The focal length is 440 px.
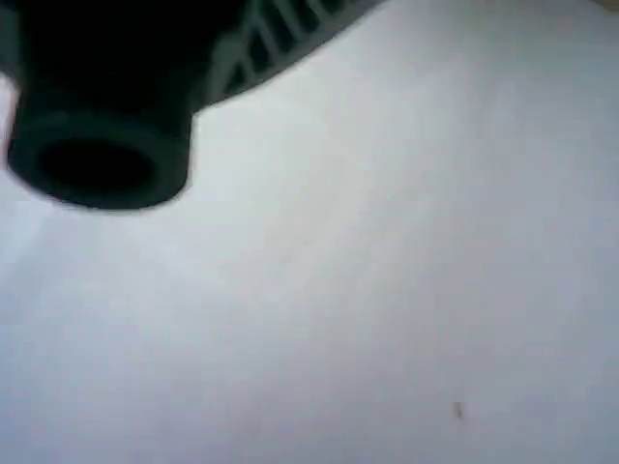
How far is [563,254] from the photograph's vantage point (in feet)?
0.963

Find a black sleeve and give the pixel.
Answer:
(98, 159)

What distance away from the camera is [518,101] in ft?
0.960

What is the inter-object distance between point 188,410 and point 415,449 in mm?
143

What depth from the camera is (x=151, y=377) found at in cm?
26.2

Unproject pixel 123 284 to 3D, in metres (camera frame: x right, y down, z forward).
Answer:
(-0.108, 0.036, 0.264)

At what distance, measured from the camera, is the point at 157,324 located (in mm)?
265

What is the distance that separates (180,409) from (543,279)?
9.63 inches

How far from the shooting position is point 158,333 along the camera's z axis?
0.264 metres

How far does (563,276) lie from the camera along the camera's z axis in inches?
11.54

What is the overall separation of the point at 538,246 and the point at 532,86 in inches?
4.18

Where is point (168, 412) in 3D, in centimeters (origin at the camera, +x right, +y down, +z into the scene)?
(-8.0, 11.1, 26.2)

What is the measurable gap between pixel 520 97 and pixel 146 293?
0.271 m

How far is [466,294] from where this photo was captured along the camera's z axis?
0.287 meters

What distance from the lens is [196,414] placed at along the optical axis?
0.264 metres
